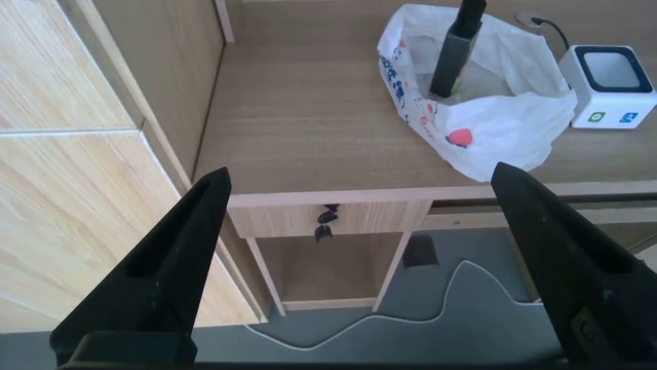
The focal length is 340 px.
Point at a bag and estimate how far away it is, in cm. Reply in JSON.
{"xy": [496, 123], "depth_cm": 37.2}
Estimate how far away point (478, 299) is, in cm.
106.2
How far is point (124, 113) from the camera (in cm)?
31.8
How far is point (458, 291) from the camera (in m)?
1.076
